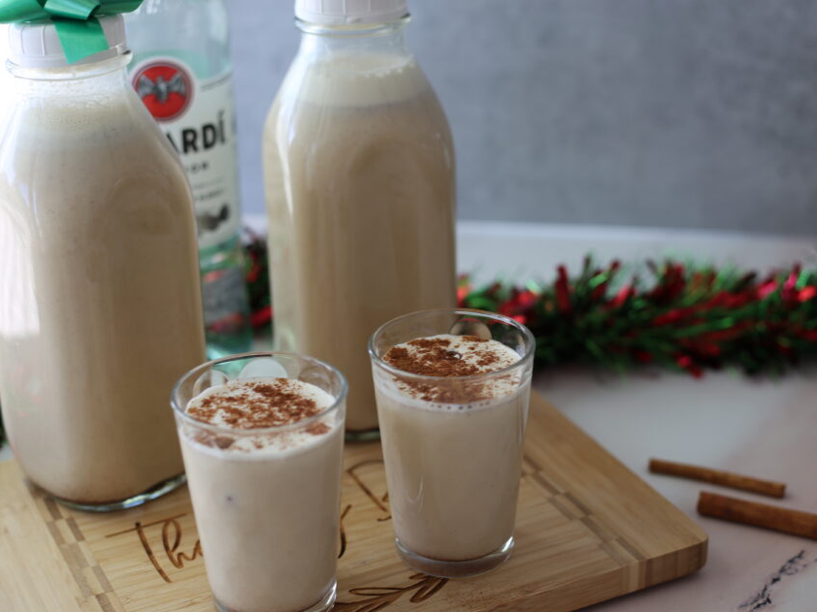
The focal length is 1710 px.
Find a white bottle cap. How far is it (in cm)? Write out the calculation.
Position in the image: (50, 48)
Endpoints: (9, 48), (125, 38)
Size in the image = sqrt((125 - 9)^2 + (48 - 38)^2) = 116 px
Real size ≈ 4.6 cm
Distance from the camera = focal length * real size / size in the image = 1710 * 4.6 / 116 = 67.8 cm
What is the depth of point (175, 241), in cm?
72.2
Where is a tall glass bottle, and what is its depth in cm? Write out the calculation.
Position in the image: (86, 274)
Endpoints: (50, 24), (106, 508)
Size in the image = sqrt((106 - 50)^2 + (508 - 24)^2) = 487 px
Real size ≈ 20.3 cm
Distance from the camera = focal length * real size / size in the image = 1710 * 20.3 / 487 = 71.3 cm
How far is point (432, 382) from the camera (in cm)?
67.1
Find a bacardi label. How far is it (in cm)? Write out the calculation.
Position in the image: (197, 138)
Endpoints: (170, 58), (231, 238)
Size in the image = sqrt((231 - 170)^2 + (238 - 58)^2) = 190 px
Real size ≈ 9.0 cm
Distance from the camera = focal length * real size / size in the image = 1710 * 9.0 / 190 = 81.0 cm
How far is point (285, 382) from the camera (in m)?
0.691
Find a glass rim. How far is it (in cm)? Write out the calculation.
Position in the image: (262, 428)
Endpoints: (171, 399), (345, 392)
Size in the image = sqrt((345 - 171)^2 + (399 - 392)^2) = 174 px
Real size ≈ 6.7 cm
Distance from the camera = focal length * real size / size in the image = 1710 * 6.7 / 174 = 65.8 cm
